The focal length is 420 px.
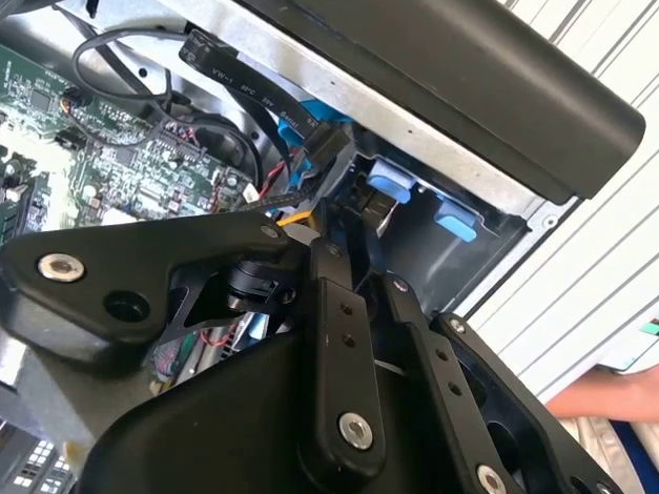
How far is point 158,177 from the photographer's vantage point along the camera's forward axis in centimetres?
29.2

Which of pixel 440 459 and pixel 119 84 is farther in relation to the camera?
pixel 119 84

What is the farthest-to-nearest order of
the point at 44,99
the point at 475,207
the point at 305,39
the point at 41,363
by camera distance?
the point at 44,99 > the point at 475,207 > the point at 305,39 > the point at 41,363

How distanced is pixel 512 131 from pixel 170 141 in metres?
0.223

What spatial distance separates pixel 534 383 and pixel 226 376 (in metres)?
0.459

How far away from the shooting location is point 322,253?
11.6 centimetres

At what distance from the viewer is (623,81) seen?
0.289 metres

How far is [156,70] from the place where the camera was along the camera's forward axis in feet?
0.875

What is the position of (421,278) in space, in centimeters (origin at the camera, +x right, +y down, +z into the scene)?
(4.6, 1.6, 20.9)

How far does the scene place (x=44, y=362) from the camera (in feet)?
0.204

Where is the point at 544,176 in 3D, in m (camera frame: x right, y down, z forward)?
(0.072, -0.024, 0.138)

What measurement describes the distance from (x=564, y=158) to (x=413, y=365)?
9.1 cm

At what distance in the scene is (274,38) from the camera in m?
0.117

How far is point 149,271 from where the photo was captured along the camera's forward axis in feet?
0.249

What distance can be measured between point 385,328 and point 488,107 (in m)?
0.075

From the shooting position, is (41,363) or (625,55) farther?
(625,55)

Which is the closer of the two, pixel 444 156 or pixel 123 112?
pixel 444 156

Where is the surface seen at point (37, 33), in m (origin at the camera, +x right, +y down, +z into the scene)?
(-0.182, -0.134, 0.256)

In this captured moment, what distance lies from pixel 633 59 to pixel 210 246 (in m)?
0.328

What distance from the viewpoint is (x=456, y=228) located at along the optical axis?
157mm

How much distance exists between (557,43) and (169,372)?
355 mm

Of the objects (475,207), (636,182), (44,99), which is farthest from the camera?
(636,182)

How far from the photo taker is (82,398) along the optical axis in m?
0.061
